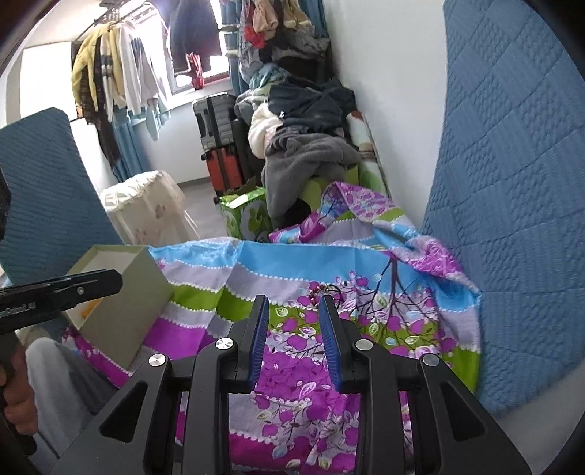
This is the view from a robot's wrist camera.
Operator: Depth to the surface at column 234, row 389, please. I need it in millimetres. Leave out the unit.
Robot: 64
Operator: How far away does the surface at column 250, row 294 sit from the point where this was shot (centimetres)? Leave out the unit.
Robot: 34.8
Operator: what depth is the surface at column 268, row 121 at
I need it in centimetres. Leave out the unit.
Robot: 97.2
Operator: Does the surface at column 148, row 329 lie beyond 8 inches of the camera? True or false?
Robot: True
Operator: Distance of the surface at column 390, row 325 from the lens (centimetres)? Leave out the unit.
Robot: 27.3
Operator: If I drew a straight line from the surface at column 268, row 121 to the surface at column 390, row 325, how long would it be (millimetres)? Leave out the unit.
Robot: 1023
